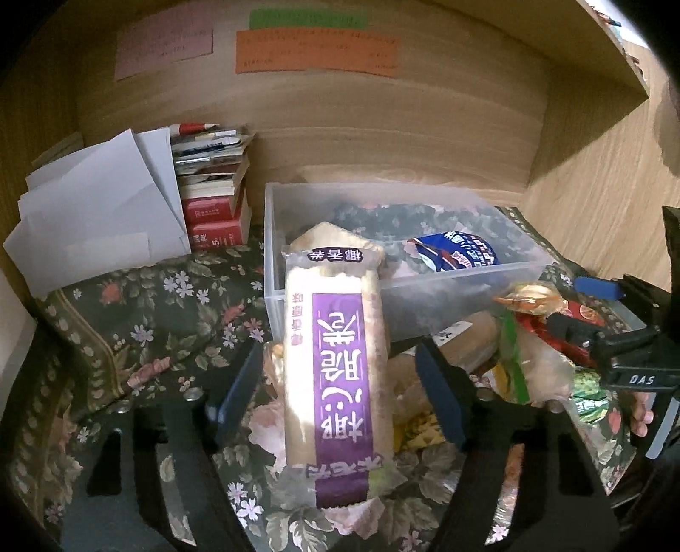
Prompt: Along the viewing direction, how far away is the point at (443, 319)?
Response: 8.2 inches.

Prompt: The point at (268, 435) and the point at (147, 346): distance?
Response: 5.0 inches.

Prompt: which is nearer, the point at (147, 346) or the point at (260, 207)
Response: The point at (147, 346).

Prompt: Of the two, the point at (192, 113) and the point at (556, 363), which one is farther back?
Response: The point at (192, 113).

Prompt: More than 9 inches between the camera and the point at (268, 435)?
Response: No.

